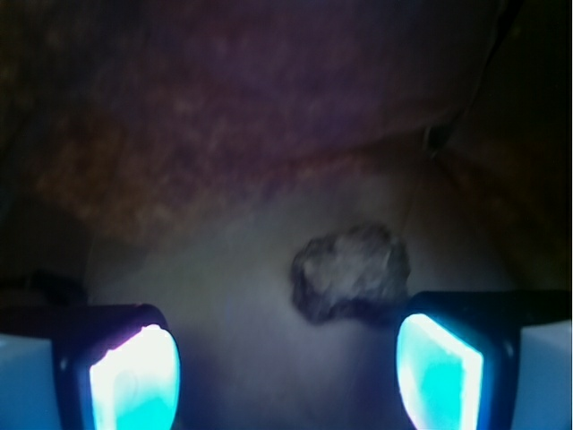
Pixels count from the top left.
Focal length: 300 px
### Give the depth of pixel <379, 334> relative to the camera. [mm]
About 93 millimeters.

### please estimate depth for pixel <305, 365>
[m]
About 0.094 meters.

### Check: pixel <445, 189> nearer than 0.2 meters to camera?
Yep.

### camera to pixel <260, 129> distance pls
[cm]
About 8.6 centimeters.

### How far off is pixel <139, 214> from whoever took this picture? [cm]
About 9.8 centimeters.

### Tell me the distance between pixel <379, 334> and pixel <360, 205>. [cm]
About 4.3 centimeters.

